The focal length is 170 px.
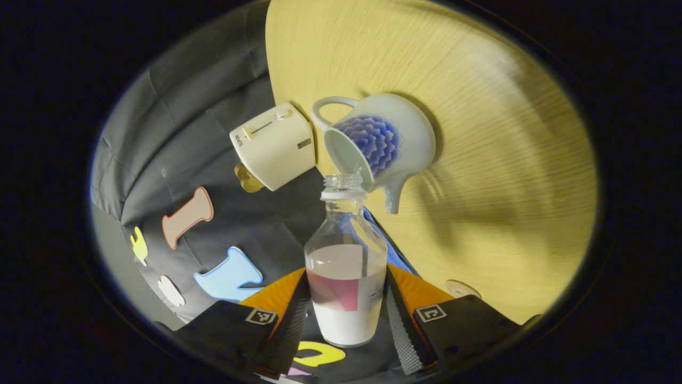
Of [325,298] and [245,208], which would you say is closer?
[325,298]

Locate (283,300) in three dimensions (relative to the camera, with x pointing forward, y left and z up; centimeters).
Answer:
(8.3, 3.7, -7.4)

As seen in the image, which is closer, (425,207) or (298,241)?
(425,207)

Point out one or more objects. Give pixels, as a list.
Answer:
- water bottle [345, 277]
- coaster [462, 288]
- open teapot [381, 141]
- table [506, 160]

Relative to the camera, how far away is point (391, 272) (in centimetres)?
11.7

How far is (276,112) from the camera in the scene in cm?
31.5

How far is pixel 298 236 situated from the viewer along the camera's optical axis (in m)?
0.51

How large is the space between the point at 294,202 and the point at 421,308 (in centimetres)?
50.2

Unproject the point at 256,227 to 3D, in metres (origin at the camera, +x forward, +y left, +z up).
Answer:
(0.485, 0.275, -0.115)

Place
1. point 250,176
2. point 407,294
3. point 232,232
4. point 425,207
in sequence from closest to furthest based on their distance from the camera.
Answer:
point 407,294
point 425,207
point 250,176
point 232,232

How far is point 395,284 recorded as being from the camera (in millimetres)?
101

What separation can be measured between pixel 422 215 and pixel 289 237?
414mm

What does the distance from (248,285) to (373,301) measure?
0.54 m

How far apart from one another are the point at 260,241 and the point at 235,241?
0.09m

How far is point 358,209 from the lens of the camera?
113 mm

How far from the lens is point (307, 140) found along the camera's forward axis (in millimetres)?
358

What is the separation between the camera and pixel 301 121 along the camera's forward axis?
326mm

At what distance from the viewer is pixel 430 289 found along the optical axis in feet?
0.28
